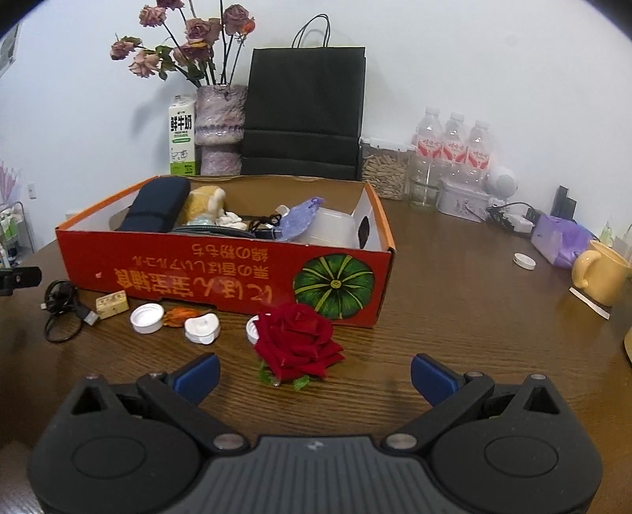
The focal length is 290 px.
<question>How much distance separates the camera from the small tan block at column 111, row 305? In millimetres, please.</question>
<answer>about 217 millimetres</answer>
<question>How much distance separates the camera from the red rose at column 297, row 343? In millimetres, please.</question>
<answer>about 182 millimetres</answer>
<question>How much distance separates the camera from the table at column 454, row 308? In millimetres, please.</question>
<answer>about 271 millimetres</answer>
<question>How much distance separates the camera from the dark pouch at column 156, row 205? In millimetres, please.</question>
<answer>about 285 millimetres</answer>
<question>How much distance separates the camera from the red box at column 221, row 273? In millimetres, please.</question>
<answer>about 216 millimetres</answer>
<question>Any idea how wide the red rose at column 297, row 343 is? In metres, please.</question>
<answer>about 0.050 metres</answer>
